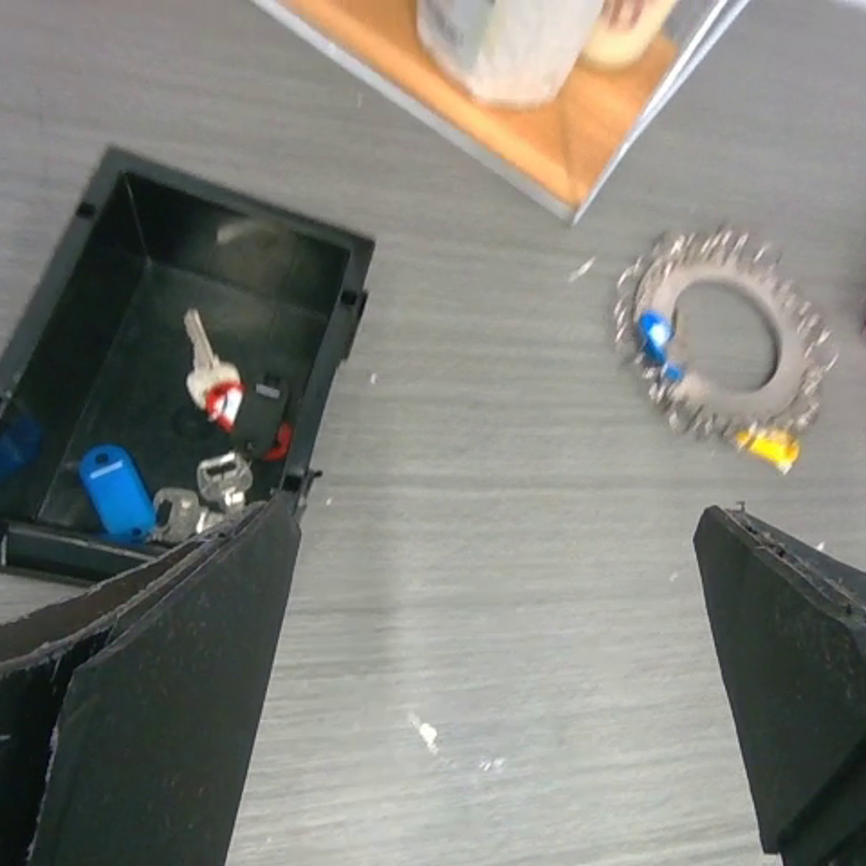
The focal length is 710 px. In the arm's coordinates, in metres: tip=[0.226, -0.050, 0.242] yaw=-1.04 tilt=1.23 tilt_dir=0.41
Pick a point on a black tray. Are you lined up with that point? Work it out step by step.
Black tray: at (228, 202)
Going straight down, the gripper lands at: (358, 615)
Error right in the image ≈ -0.080 m
Error up in the image ≈ 0.169 m
Image right, in the arm's axes = (cos(yaw), sin(yaw)) = (cos(-1.04), sin(-1.04)) = (0.506, -0.862)
Image up, in the arm's axes = (-sin(yaw), cos(yaw)) = (0.862, 0.506)
Move = error right · image right + error up · image up = -0.080 · (0.506, -0.862) + 0.169 · (0.862, 0.506) = (0.105, 0.154) m
Goal = tip + move = (0.226, -0.050) + (0.105, 0.154) = (0.331, 0.104) m
Length of the move = √(0.105² + 0.154²) = 0.186 m
Lined up (within 0.02 m)? 0.186 ≥ 0.02, so no
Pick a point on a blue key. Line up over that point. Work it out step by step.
Blue key: at (655, 334)
Going straight down, the gripper lands at: (358, 615)
Error right in the image ≈ 0.173 m
Error up in the image ≈ 0.178 m
Image right, in the arm's axes = (cos(yaw), sin(yaw)) = (cos(-1.04), sin(-1.04)) = (0.506, -0.862)
Image up, in the arm's axes = (-sin(yaw), cos(yaw)) = (0.862, 0.506)
Move = error right · image right + error up · image up = 0.173 · (0.506, -0.862) + 0.178 · (0.862, 0.506) = (0.241, -0.059) m
Goal = tip + move = (0.226, -0.050) + (0.241, -0.059) = (0.467, -0.109) m
Length of the move = √(0.241² + (-0.059)²) = 0.248 m
Lined up before moving (within 0.02 m)? 0.248 ≥ 0.02, so no
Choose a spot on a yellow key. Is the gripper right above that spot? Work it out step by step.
Yellow key: at (767, 444)
Going straight down, the gripper lands at: (358, 615)
Error right in the image ≈ 0.257 m
Error up in the image ≈ 0.116 m
Image right, in the arm's axes = (cos(yaw), sin(yaw)) = (cos(-1.04), sin(-1.04)) = (0.506, -0.862)
Image up, in the arm's axes = (-sin(yaw), cos(yaw)) = (0.862, 0.506)
Move = error right · image right + error up · image up = 0.257 · (0.506, -0.862) + 0.116 · (0.862, 0.506) = (0.230, -0.163) m
Goal = tip + move = (0.226, -0.050) + (0.230, -0.163) = (0.456, -0.213) m
Length of the move = √(0.230² + (-0.163)²) = 0.282 m
Lined up (within 0.02 m)? 0.282 ≥ 0.02, so no
